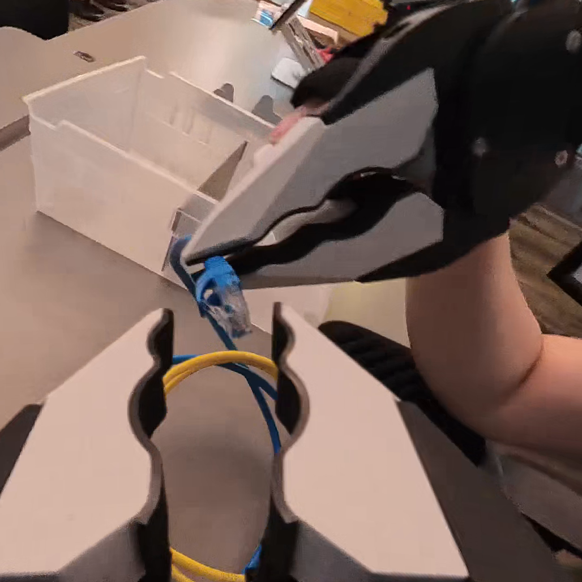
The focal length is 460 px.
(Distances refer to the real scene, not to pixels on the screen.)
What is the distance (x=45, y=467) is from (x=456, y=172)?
174 millimetres

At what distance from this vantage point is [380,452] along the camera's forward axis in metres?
0.082

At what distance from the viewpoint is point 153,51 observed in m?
0.921

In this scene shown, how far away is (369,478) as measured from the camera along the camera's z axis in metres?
0.076

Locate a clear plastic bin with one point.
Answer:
(129, 149)

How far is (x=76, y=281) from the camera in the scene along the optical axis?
373mm

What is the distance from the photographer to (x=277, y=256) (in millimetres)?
175

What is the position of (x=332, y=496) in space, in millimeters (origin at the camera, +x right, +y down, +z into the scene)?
(6, 34, 72)

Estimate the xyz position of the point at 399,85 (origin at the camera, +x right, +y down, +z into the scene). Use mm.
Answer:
(33, -65, 166)

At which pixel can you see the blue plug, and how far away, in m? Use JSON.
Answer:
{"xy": [221, 299], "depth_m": 0.140}

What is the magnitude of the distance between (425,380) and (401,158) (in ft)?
1.043

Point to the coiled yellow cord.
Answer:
(214,361)

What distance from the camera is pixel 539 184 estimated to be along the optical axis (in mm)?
205

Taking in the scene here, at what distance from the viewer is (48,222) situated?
1.347 ft

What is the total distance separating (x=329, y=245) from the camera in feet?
0.582
